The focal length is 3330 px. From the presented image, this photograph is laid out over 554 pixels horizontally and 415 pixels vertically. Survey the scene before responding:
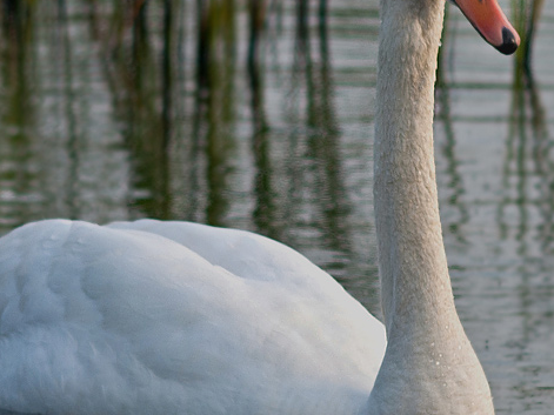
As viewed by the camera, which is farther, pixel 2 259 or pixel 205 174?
pixel 205 174

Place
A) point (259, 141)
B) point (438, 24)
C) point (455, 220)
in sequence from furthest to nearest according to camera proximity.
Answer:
point (259, 141) → point (455, 220) → point (438, 24)

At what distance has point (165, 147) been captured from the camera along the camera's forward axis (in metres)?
22.6

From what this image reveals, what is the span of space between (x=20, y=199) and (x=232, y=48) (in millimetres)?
8868

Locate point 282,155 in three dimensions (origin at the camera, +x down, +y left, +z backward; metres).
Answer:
(-0.35, -0.04, -22.23)

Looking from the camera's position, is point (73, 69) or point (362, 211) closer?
point (362, 211)

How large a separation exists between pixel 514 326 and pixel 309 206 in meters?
4.11

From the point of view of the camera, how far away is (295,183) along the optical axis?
2070 centimetres

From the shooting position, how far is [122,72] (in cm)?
2747

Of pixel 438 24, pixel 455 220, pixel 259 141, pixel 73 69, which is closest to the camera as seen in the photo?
pixel 438 24

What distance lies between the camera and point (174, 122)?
24.0m

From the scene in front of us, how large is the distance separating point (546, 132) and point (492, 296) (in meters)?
7.08

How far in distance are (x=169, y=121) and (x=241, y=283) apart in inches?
424

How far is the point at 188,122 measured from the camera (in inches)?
945

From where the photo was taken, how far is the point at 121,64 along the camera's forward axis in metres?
28.1

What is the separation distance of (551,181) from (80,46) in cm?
901

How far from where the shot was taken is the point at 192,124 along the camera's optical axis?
78.5 ft

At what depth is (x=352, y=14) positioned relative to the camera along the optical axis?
3171 centimetres

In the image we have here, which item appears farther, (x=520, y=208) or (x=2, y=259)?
(x=520, y=208)

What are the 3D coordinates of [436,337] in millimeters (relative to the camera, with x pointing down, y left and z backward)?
(491, -601, -12532)

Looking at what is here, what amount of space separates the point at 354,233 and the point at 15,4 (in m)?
13.7

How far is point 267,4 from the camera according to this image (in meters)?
32.6

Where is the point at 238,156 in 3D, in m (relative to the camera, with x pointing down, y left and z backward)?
(-0.34, 0.26, -22.20)
